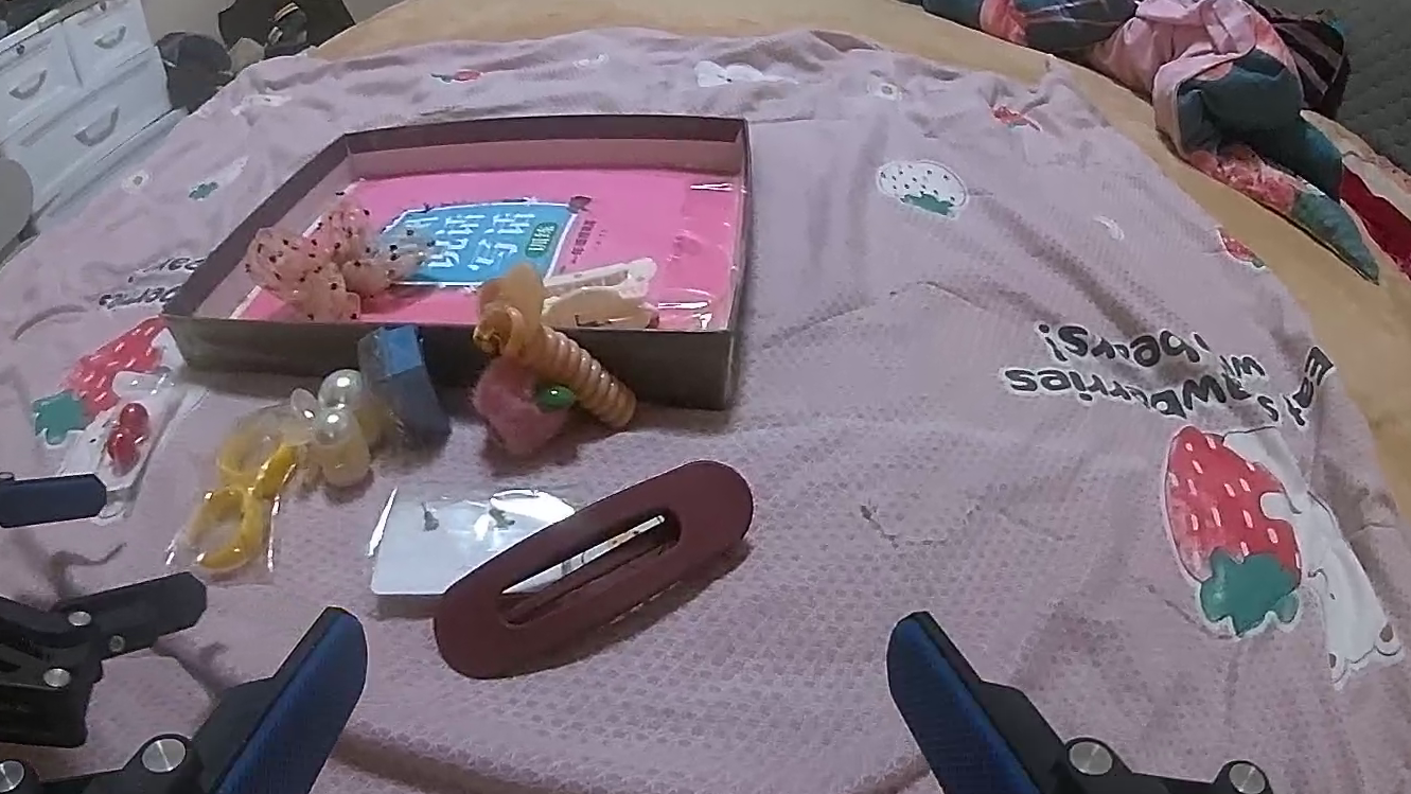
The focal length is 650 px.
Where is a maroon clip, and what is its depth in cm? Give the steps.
Position in the image: (494, 633)
Endpoints: (446, 661), (738, 474)
Span in the image = sqrt((738 - 446)**2 + (661 - 474)**2) = 347 px
Real span ~ 11.0 cm
Depth = focal length * real span / span in the image = 650 * 11.0 / 347 = 20.6 cm
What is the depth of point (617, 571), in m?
0.19
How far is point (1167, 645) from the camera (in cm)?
15.6
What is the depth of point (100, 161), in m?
1.04
